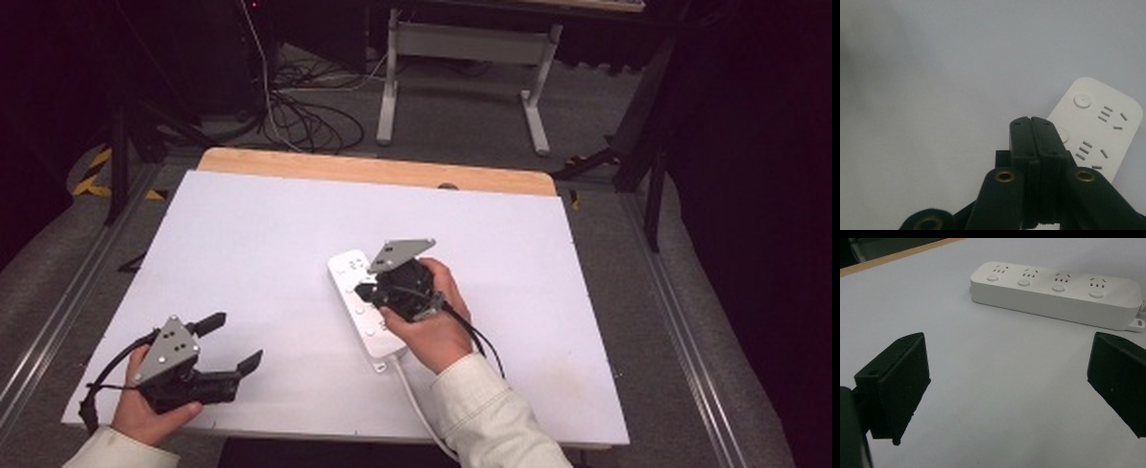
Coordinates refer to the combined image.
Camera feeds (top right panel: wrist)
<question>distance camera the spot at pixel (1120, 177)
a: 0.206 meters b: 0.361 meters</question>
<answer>a</answer>
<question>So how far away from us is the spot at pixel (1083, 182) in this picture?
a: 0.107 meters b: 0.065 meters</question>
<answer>b</answer>
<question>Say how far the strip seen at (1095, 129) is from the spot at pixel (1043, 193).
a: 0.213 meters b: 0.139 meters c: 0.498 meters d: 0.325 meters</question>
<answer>b</answer>
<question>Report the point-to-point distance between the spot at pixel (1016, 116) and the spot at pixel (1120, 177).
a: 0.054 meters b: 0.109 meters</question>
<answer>b</answer>
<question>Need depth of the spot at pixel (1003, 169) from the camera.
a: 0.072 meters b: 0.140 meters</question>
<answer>a</answer>
